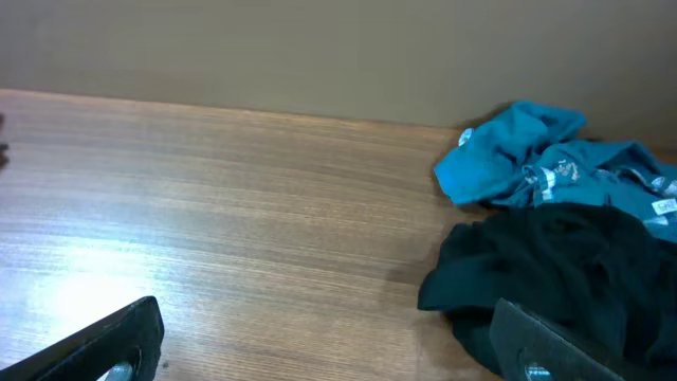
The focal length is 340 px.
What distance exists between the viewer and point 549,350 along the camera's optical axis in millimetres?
72

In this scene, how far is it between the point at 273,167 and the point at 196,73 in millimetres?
173

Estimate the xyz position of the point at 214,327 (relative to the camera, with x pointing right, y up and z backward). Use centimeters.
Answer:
(-13.1, -15.0, -37.1)

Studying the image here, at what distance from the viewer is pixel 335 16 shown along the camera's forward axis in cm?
38.5

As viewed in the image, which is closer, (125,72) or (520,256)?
(520,256)

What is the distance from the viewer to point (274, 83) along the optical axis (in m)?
0.482

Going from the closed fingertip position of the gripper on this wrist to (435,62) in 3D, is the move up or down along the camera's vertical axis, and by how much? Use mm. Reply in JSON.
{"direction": "up", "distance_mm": 191}

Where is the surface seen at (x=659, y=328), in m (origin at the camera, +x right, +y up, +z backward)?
(0.245, -0.105, -0.257)

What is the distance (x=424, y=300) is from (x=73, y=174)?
0.488 metres

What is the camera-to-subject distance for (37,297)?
38.6 centimetres

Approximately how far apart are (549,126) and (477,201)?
0.475ft

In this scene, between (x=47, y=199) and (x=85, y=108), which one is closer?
(x=47, y=199)

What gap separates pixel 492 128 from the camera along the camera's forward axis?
453 millimetres

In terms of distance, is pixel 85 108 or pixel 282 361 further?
pixel 85 108

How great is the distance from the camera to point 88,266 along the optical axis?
40.5 cm

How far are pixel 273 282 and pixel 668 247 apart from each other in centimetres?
43.2

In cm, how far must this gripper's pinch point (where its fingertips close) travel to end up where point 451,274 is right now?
27.4

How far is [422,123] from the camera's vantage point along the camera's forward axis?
20.15 inches

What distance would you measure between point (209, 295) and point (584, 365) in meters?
0.386

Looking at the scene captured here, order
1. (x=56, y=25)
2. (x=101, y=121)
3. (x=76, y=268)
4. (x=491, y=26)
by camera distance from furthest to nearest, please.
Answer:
(x=101, y=121)
(x=56, y=25)
(x=76, y=268)
(x=491, y=26)

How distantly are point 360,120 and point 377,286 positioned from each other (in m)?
0.251

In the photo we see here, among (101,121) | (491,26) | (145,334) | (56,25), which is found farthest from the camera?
(101,121)

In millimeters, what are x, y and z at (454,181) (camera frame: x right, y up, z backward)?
(155, 11, -445)

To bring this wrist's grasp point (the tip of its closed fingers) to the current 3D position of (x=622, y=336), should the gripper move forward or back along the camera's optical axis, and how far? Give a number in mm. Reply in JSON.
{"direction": "forward", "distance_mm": 153}

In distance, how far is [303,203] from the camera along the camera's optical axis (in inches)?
17.64

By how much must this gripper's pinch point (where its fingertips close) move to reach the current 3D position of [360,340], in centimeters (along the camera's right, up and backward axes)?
(2.7, -12.6, -27.0)

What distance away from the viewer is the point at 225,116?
524 mm
